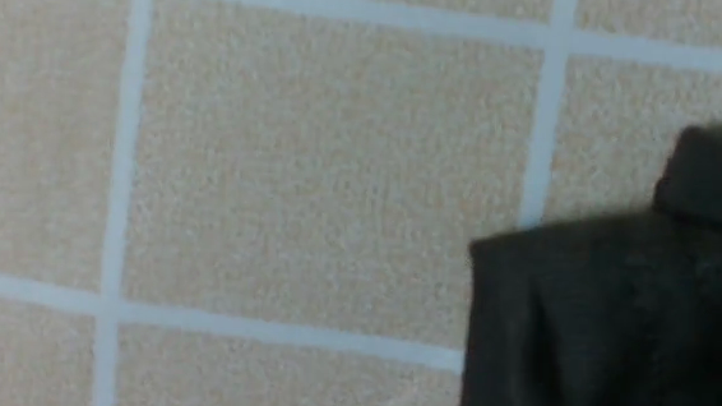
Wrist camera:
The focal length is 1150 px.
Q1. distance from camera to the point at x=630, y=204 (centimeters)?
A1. 12.6 cm

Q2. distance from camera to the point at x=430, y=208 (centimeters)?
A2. 13.1 cm

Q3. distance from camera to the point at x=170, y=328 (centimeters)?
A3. 14.2 cm

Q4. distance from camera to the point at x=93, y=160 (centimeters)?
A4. 13.9 cm

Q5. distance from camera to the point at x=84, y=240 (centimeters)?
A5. 14.1 cm

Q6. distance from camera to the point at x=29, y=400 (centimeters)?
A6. 14.8 cm

